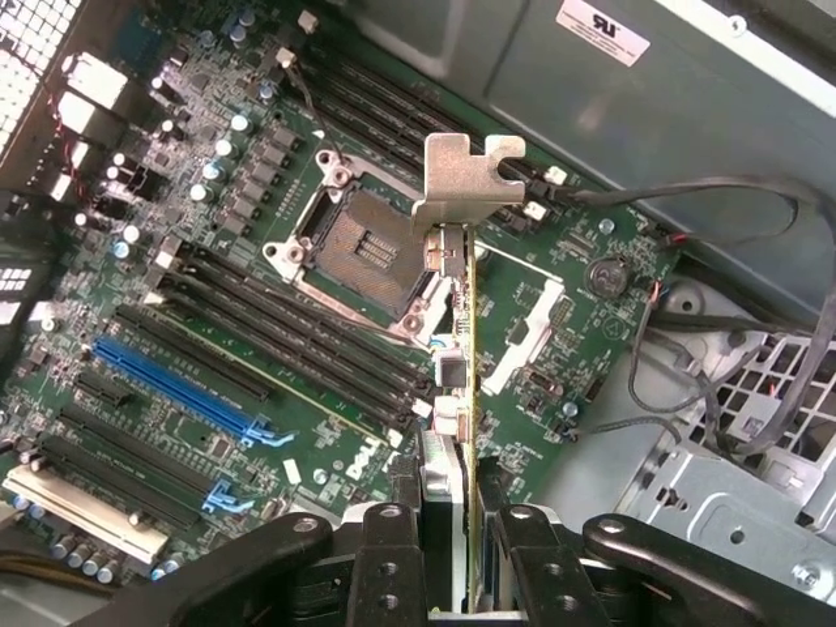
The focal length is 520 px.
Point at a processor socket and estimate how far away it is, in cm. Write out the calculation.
Position in the image: (353, 242)
Edges: (334, 310), (410, 189)
Size in the image = √((410 - 334)² + (310 - 189)²) = 143 px
Real size ≈ 7.5 cm
Distance = focal length × real size / size in the image = 520 × 7.5 / 143 = 27.3 cm
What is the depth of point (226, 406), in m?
0.28
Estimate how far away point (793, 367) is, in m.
0.25
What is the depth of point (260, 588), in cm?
9.1
